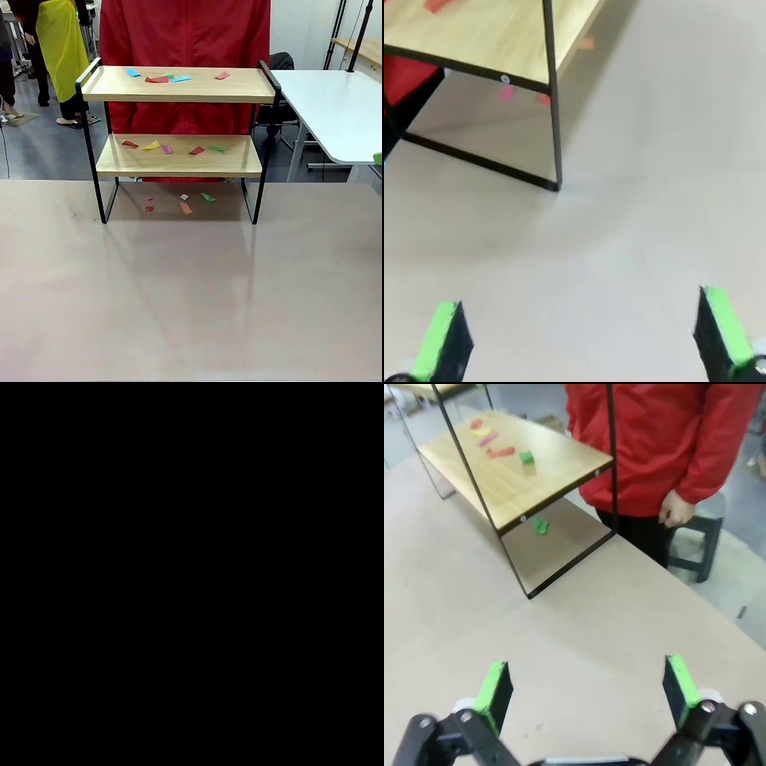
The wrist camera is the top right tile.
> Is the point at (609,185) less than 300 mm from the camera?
No
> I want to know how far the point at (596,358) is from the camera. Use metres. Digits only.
0.356
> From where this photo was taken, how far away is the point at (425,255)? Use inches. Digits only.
15.8
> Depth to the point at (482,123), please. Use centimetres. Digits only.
48.1
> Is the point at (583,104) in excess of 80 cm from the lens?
No
